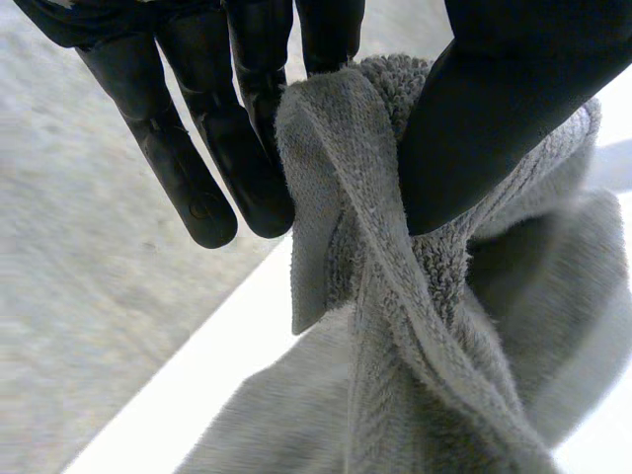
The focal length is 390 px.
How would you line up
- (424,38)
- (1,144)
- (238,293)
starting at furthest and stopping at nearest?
(424,38) → (238,293) → (1,144)

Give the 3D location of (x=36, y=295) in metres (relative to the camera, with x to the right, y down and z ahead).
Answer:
(-0.357, 0.071, 0.488)

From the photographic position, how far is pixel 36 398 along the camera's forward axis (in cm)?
48.6

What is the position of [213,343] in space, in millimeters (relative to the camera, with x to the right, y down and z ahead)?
(-151, 151, 568)

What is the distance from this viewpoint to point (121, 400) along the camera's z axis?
0.546 meters

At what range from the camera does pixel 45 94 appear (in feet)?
1.638

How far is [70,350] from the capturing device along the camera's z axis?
510 millimetres

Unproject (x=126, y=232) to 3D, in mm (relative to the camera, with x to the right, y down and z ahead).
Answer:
(-276, -11, 561)

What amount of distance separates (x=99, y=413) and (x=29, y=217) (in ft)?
0.912

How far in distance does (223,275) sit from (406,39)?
2.523 ft

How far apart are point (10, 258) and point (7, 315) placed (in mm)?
70

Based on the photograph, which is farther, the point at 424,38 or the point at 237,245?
the point at 424,38

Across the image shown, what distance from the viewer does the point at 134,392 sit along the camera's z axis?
55.6cm

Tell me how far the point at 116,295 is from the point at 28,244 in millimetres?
125

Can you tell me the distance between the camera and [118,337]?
1.798ft

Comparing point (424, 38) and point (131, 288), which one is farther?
point (424, 38)

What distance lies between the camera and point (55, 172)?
50.7 centimetres

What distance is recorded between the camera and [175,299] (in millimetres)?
602

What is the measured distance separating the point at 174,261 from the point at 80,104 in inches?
9.97

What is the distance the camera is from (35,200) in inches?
19.34

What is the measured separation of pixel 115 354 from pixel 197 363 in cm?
11.6

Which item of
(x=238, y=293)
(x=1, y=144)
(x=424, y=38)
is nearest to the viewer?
(x=1, y=144)
